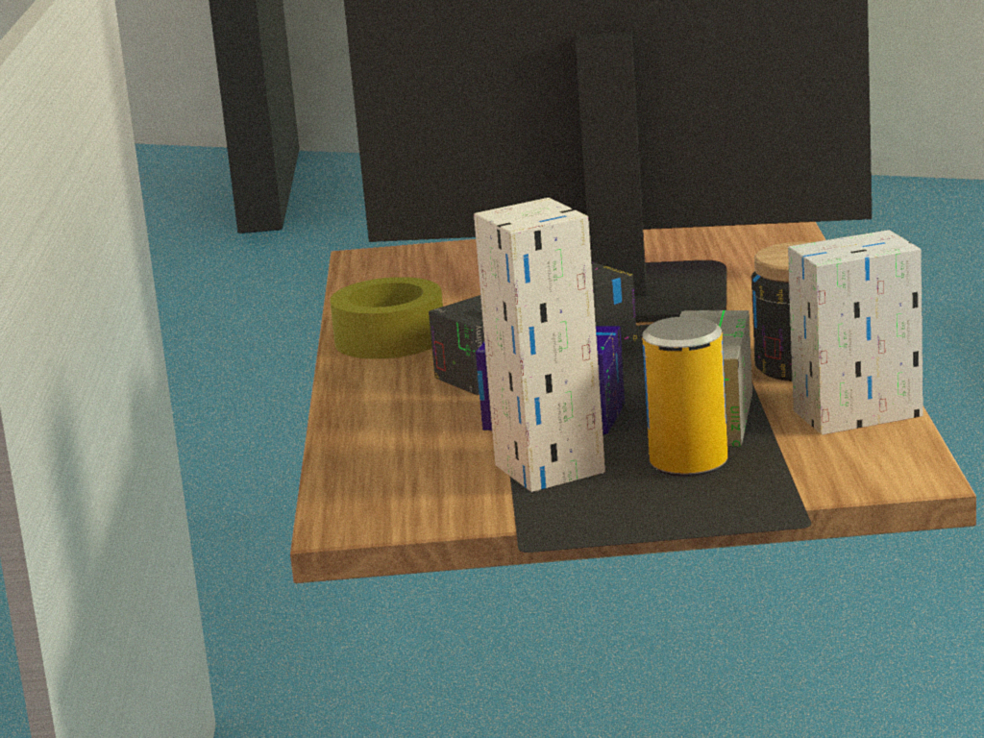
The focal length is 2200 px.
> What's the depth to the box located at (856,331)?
1.9 metres.
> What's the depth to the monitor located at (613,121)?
2.2 metres.
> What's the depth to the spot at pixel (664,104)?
2.2 metres.
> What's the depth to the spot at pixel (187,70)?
5.5 metres.
